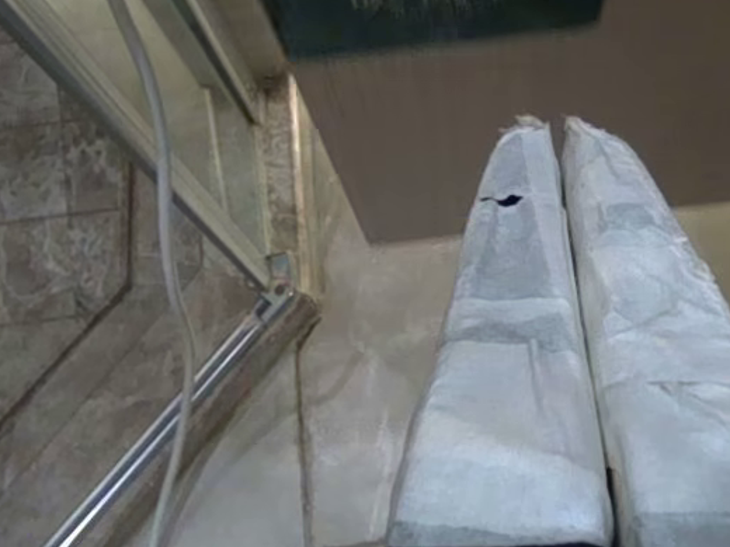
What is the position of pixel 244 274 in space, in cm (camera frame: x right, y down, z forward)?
(-7.5, 0.0, 60.0)

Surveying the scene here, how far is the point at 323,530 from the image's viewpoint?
0.633 m

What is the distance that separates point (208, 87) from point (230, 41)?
2.16 inches

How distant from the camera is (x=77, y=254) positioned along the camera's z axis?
690 millimetres

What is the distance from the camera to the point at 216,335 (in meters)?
0.645

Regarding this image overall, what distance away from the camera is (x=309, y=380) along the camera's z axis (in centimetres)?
66.4

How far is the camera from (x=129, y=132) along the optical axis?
1.325ft

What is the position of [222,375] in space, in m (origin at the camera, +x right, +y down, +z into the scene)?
(-0.093, 0.068, 0.634)

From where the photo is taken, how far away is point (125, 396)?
0.646 meters

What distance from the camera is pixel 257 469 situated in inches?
25.55

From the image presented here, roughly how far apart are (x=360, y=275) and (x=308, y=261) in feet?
0.142

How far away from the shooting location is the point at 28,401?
65.9cm

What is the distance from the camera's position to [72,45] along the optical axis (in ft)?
1.141

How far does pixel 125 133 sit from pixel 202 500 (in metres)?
0.331

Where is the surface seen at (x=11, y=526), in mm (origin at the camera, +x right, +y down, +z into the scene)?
(-226, 164, 635)

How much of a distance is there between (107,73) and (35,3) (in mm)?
65
